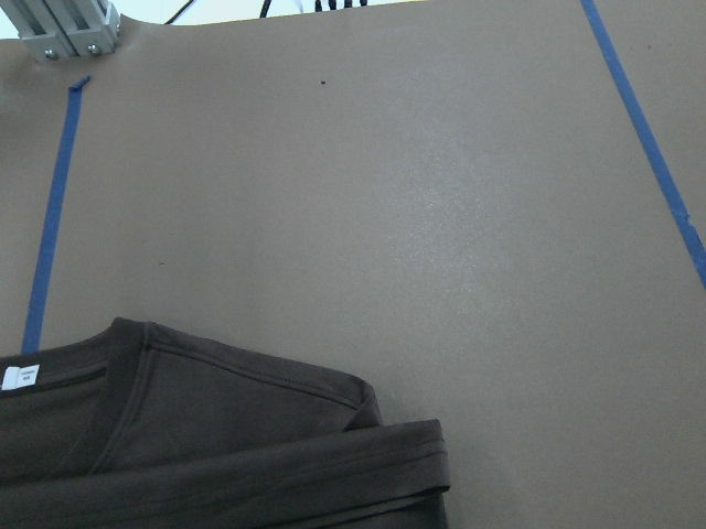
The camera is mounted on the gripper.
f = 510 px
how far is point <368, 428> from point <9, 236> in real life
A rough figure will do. It comes to 262 millimeters.
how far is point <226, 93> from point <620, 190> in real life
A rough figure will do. It comes to 283 millimeters.
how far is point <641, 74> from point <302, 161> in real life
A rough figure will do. It comes to 256 millimeters.
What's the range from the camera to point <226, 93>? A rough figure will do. Estimated at 379 millimeters.
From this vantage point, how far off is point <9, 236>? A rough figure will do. 330 millimeters from the camera.
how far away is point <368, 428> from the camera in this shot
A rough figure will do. 265 millimeters or so.
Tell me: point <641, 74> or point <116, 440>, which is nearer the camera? Point <116, 440>, it seems.
